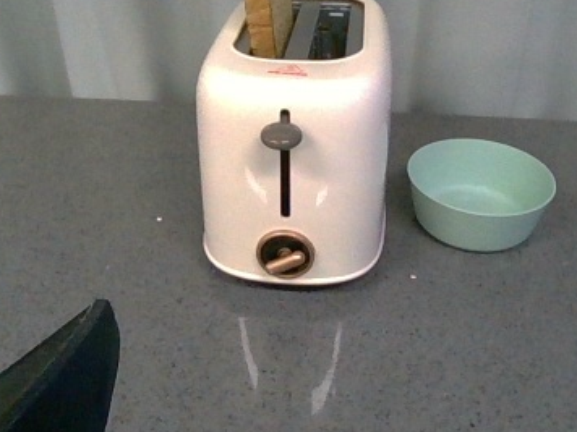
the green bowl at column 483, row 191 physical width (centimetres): 11.4
